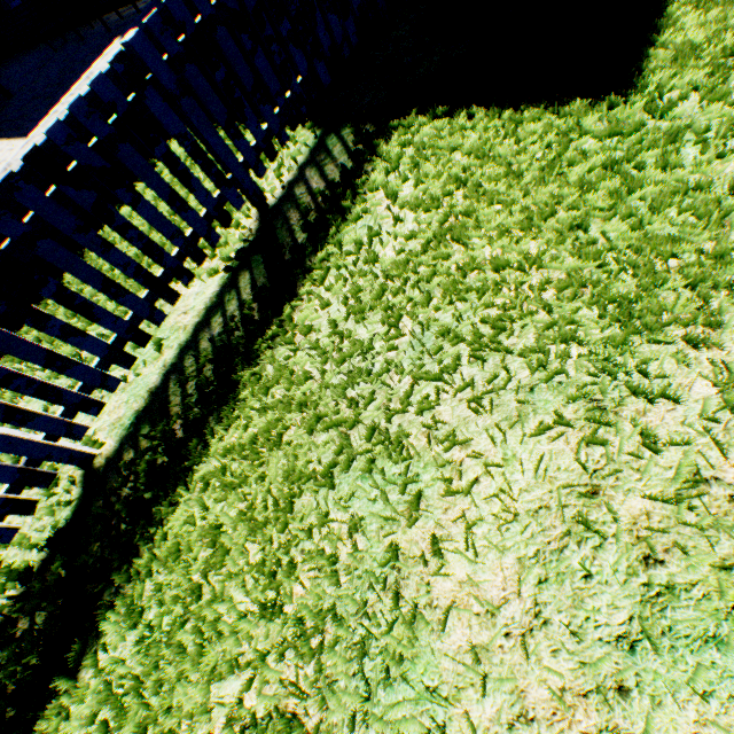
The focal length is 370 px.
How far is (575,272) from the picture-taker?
2020 millimetres

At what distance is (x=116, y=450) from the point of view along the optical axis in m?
2.87

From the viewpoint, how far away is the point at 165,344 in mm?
3188

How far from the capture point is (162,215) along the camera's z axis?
2.79 metres

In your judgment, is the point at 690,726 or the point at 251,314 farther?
the point at 251,314

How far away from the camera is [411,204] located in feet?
8.77

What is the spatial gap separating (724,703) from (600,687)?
360 millimetres

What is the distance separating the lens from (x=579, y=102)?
7.98 ft

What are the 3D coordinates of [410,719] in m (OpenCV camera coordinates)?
(0.18, 1.44, 1.50)

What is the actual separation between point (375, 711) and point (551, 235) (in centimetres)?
252

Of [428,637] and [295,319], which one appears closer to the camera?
[428,637]

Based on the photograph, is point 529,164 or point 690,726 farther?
point 529,164

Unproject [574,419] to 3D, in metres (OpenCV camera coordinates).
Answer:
(0.98, 0.25, 1.74)

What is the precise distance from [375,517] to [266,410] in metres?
1.03

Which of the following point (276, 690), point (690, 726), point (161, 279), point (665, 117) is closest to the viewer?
point (690, 726)

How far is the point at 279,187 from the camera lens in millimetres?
3533

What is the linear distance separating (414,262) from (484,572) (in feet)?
6.12

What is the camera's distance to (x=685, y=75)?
2256 mm

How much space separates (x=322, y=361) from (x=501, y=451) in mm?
1214

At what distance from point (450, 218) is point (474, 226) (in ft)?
0.92

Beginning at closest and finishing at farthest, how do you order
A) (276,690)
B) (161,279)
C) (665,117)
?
(276,690) < (665,117) < (161,279)

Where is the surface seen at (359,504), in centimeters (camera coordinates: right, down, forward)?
(-4, 73, 196)

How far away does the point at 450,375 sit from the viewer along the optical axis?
2.07m
